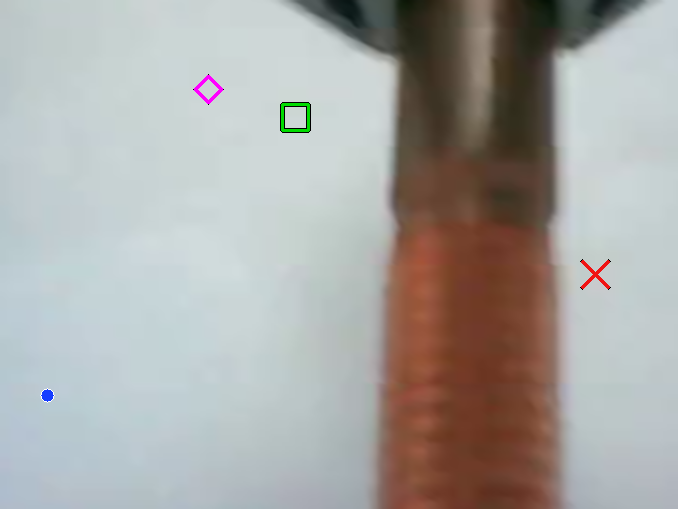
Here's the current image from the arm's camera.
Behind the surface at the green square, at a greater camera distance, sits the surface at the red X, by twenty-six millimetres.
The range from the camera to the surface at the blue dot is one hundred seventy-nine millimetres.
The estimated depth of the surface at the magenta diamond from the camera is one hundred forty-nine millimetres.
